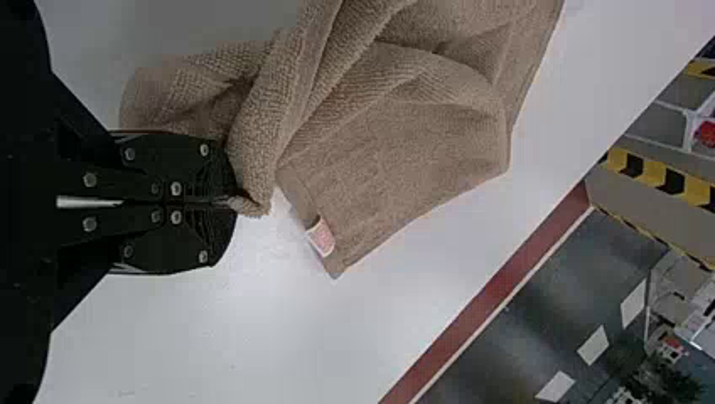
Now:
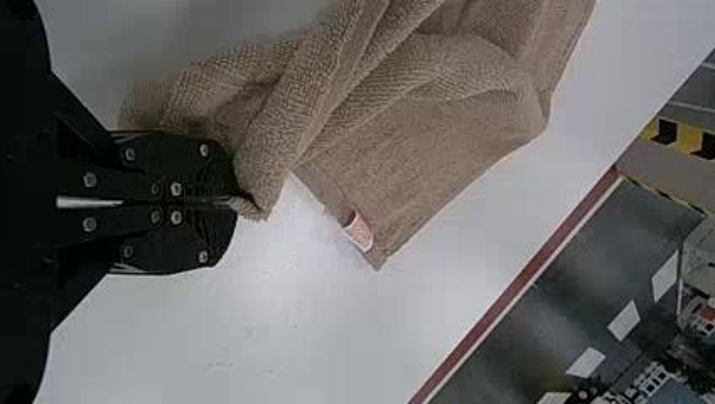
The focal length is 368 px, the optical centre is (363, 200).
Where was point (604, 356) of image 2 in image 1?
[573, 380]
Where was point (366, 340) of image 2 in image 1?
[300, 369]
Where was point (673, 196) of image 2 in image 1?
[638, 226]
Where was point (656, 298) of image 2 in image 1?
[625, 325]
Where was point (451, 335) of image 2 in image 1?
[394, 364]
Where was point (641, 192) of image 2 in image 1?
[610, 221]
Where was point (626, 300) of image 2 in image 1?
[595, 325]
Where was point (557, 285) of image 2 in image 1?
[528, 308]
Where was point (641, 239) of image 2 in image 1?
[611, 267]
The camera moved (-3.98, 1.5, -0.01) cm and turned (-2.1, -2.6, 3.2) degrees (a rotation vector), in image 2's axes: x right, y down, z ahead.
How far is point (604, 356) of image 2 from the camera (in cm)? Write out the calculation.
Same point in image 1: (573, 380)
Lens distortion: small
Corrected for the turn = (573, 380) rotated by (2.1, 2.6, -3.2) degrees = (602, 356)
Parallax in x = 602 - 604 = -2 px, too small to triangulate
Depth ≈ 676.6 cm
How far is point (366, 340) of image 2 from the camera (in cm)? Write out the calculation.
Same point in image 1: (300, 369)
Lens distortion: small
Corrected for the turn = (300, 369) rotated by (2.1, 2.6, -3.2) degrees = (327, 355)
Parallax in x = 327 - 366 = -39 px
Pixels from centre = 327 - 363 = -36 px
Depth = (focal length × move right - pixels from centre × move ahead) / parallax = (368 × (-3.98) - (-36) × (-0.01)) / (-39) = (-1464.64 - 0.36) / (-39) = -1465 / (-39) = 37.6 cm
